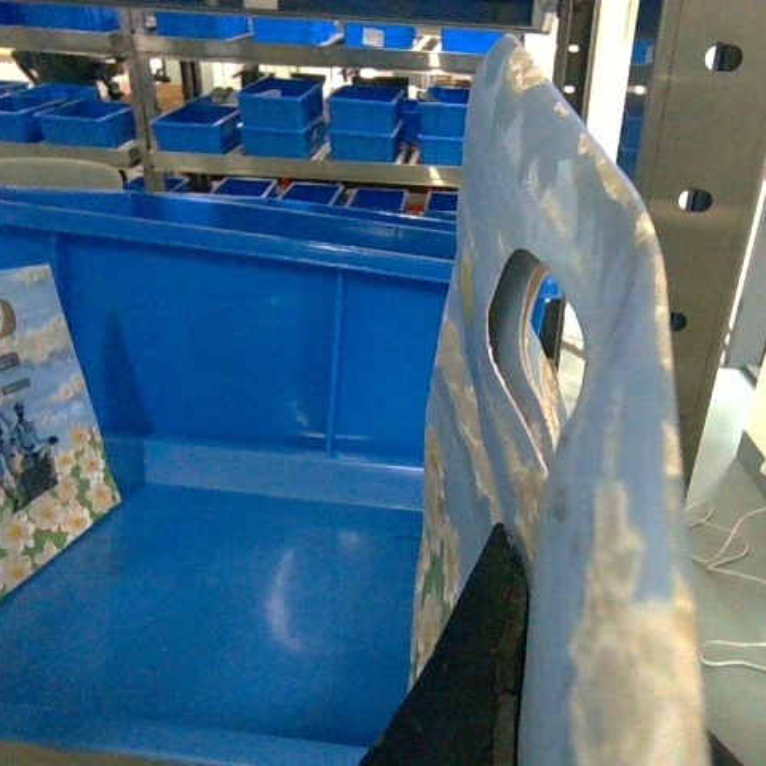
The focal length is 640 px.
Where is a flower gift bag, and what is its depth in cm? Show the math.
Pixel: (26, 479)
Edge pixels: (29, 267), (29, 575)
Apparent size = 575 - 267 = 308 px
Real size ≈ 17.0 cm
Depth = focal length · real size / apparent size = 640 · 17.0 / 308 = 35.3 cm
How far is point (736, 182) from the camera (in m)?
0.245
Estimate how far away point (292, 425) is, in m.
0.462
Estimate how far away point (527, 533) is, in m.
0.085
